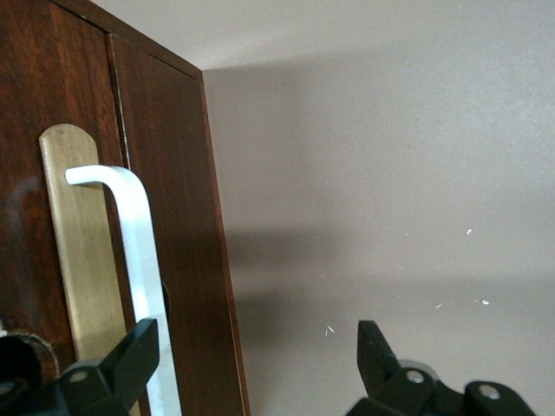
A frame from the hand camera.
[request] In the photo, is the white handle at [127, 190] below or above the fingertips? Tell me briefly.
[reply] In the photo, the white handle at [127, 190] is above the fingertips.
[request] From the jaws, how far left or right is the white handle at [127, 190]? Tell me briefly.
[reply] Maybe 0.055 m to the left.
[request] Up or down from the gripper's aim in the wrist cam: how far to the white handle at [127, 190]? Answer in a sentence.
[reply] That's 0.073 m up, gripper frame.
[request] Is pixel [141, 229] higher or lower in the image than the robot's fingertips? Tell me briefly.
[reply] Pixel [141, 229] is higher in the image.
